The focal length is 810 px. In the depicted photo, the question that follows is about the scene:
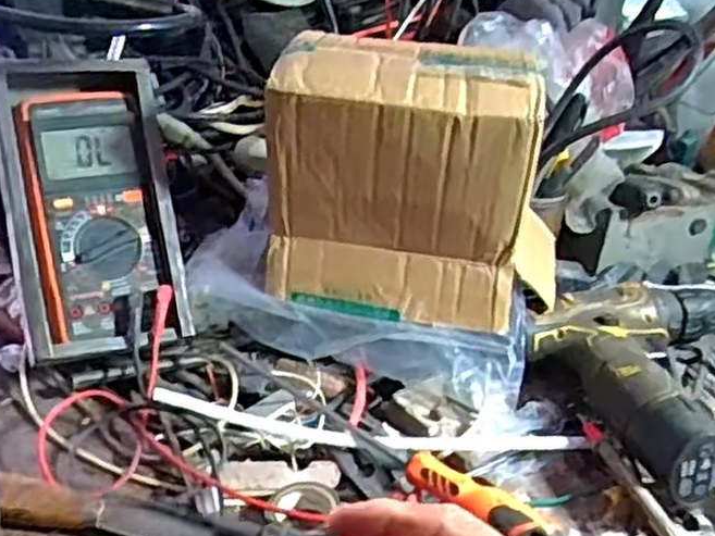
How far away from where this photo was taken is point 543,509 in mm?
480

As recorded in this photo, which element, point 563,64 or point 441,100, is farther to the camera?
point 563,64

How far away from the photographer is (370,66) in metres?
0.516

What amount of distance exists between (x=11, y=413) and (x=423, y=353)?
282mm

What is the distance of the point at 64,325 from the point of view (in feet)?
1.775

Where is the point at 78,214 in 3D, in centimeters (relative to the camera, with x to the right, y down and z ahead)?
(-19.3, -3.7, 56.2)

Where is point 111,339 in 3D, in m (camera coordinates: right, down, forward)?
(-0.162, 0.047, 0.535)

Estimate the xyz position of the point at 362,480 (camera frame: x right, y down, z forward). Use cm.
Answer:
(0.3, 12.8, 49.2)

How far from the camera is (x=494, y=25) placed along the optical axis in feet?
2.621

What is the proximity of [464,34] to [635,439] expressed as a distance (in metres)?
0.461

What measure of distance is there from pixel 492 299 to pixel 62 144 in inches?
12.63

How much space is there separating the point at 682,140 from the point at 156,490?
27.45 inches

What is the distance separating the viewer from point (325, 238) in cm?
56.7

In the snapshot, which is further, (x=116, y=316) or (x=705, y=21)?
(x=705, y=21)

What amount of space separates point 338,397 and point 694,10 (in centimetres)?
73.8

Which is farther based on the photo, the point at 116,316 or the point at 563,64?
the point at 563,64

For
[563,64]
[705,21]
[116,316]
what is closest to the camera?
[116,316]

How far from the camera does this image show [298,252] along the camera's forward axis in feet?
1.890

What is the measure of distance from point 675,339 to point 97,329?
428 millimetres

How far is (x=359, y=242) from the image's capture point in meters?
0.564

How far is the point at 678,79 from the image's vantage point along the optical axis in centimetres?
101.7

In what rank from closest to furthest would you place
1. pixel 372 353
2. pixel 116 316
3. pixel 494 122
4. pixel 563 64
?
pixel 494 122
pixel 116 316
pixel 372 353
pixel 563 64

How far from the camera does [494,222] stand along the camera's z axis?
53.8 cm
